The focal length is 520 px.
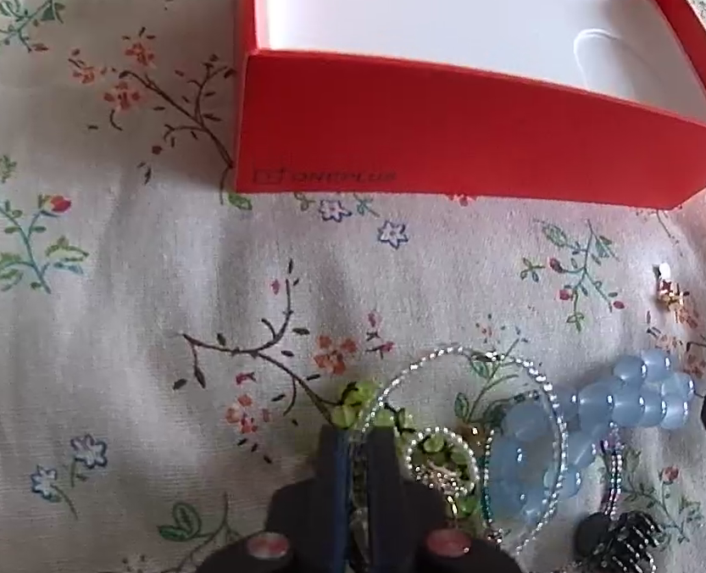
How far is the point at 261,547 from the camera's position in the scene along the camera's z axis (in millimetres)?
75

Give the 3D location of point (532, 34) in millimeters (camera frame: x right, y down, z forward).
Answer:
(59, -85, 152)

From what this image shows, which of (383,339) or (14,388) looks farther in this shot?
(383,339)

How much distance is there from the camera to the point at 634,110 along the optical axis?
0.402 feet

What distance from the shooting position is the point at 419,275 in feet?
0.487

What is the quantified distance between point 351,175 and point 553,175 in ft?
0.212

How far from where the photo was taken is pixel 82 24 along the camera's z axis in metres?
0.147

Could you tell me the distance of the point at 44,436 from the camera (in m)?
0.107

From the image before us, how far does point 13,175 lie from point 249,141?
71 millimetres

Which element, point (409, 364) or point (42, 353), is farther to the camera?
point (409, 364)

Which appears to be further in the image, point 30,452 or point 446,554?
point 30,452

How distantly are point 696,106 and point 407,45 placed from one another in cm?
12.0

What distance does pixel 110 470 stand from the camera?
11.0 centimetres

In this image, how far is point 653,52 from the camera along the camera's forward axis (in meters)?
0.169

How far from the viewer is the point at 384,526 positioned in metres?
0.084

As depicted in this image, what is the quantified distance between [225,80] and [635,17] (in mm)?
164

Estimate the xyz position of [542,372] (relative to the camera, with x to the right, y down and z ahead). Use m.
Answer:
(0.058, 0.026, 0.150)

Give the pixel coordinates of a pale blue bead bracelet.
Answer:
(589, 424)
